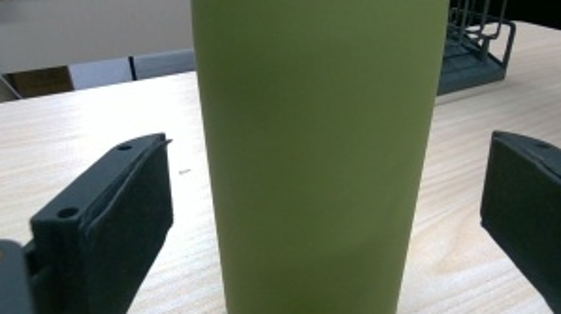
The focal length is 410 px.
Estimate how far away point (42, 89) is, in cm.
173.9
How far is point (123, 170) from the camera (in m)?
0.080
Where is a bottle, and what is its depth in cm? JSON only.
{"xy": [320, 125], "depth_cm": 9.7}
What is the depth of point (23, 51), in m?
1.381
